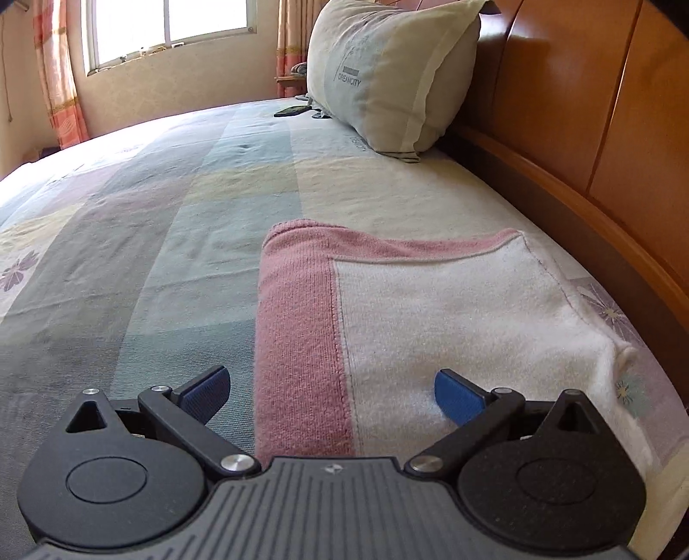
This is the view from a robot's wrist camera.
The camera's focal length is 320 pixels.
**What's the z-distance of the point at x=161, y=71 from the camera?
A. 175.6 centimetres
B. 100.4 centimetres
C. 306.9 centimetres
D. 57.5 centimetres**
A

**In terms of distance from the camera, by what margin does the point at x=65, y=269 exceed the point at x=235, y=305?
A. 4.6 centimetres
B. 2.4 centimetres**
A

**I want to know how far the point at x=356, y=268 is from the camera.
A. 16.1 centimetres
B. 24.4 centimetres**
B

**farther from camera: the point at x=370, y=290 or the point at x=559, y=228?
A. the point at x=559, y=228
B. the point at x=370, y=290**
A

**Would you say the point at x=572, y=150 sits under 70 centimetres away from the camera?
A. No
B. Yes**
B

**How far is the point at x=559, y=228 to the point at x=161, y=71?
A. 270.3 centimetres
B. 146.2 centimetres**
A

